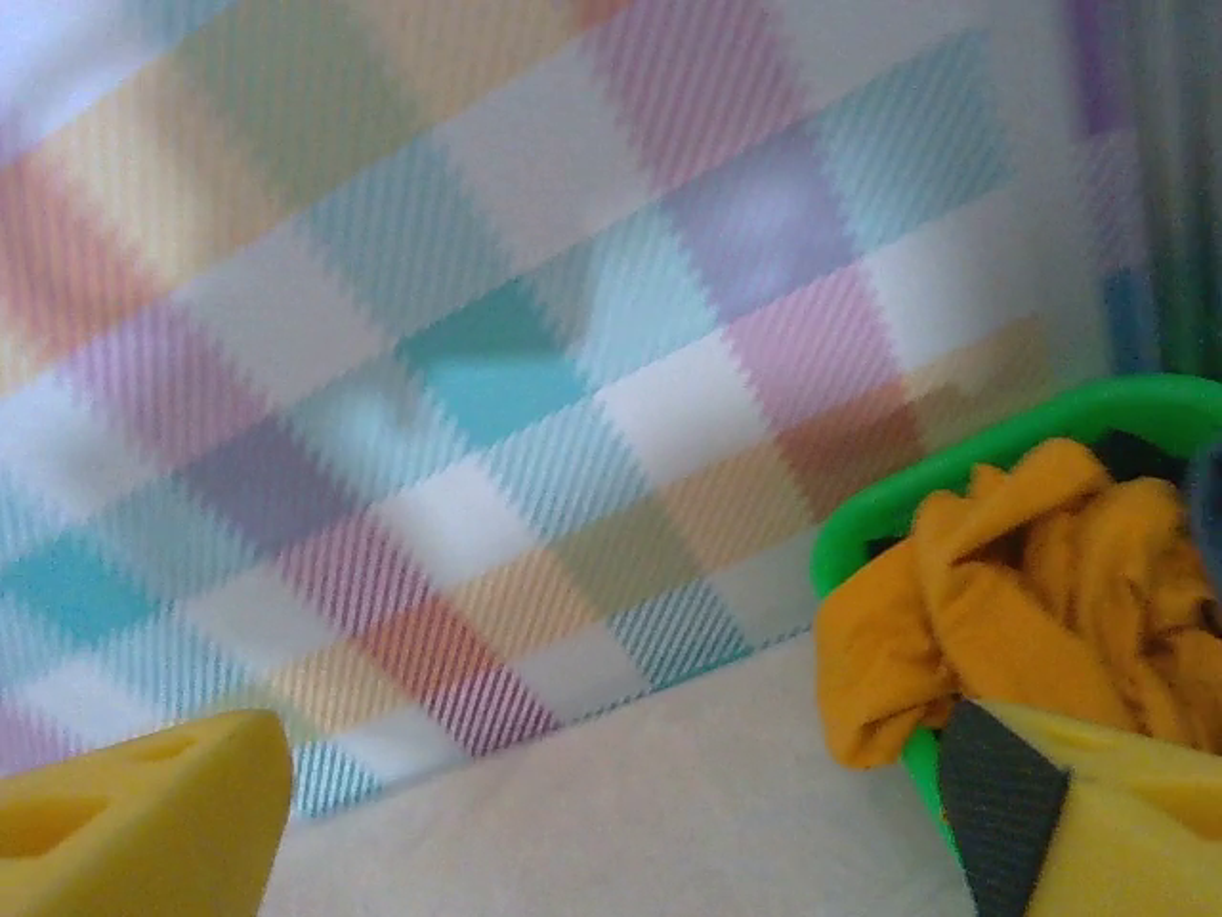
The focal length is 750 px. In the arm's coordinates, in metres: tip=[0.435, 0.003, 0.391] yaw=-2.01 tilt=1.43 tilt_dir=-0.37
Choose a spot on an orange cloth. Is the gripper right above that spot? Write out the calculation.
Orange cloth: pixel (1051, 591)
Spot straight below the gripper: below the image
Offset right in the image ≈ 0.113 m
Offset up in the image ≈ 0.212 m
Image right, in the arm's axes = (cos(yaw), sin(yaw)) = (cos(-2.01), sin(-2.01)) = (-0.425, -0.905)
Image up, in the arm's axes = (-sin(yaw), cos(yaw)) = (0.905, -0.425)
Move = offset right × image right + offset up × image up = 0.113 × (-0.425, -0.905) + 0.212 × (0.905, -0.425) = (0.144, -0.192) m
Target = tip + move = (0.435, 0.003) + (0.144, -0.192) = (0.579, -0.189) m
Distance to move = √(0.144² + (-0.192)²) = 0.240 m
Lined up (within 0.02 m)? 0.240 ≥ 0.02, so no
